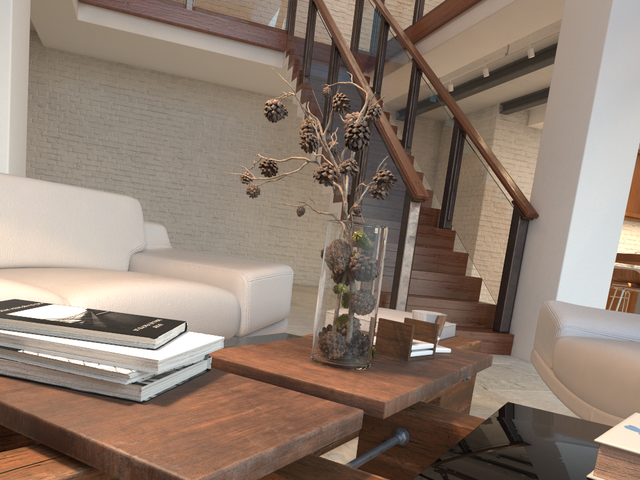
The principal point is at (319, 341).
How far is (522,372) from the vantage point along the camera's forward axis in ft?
11.2

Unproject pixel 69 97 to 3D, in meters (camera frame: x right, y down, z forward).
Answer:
(-3.48, -3.39, 7.58)

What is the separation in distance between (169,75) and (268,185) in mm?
2082

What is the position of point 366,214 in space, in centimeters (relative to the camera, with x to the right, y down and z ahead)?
(38, -102, 440)

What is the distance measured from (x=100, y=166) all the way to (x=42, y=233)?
6.38 metres

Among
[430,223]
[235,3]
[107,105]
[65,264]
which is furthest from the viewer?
[107,105]

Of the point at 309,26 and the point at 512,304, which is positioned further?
the point at 309,26

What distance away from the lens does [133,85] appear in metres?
7.80

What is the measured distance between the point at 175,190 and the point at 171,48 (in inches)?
79.8

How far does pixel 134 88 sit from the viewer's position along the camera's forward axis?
782 centimetres

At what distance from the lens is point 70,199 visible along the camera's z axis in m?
2.33

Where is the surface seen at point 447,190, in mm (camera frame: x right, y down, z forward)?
(1137, -1347, 4871)

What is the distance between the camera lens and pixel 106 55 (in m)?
7.45

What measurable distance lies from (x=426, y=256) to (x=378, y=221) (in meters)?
0.61

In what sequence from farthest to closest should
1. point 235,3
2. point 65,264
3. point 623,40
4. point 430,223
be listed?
point 235,3, point 430,223, point 623,40, point 65,264

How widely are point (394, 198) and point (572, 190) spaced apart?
46.7 inches

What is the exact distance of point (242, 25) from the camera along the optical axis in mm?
6717

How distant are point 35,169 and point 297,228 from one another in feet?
12.7

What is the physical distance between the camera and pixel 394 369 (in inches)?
43.4

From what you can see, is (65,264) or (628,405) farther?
(65,264)

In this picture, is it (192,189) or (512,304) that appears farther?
(192,189)

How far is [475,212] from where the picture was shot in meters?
4.51

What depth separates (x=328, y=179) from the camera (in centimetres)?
104
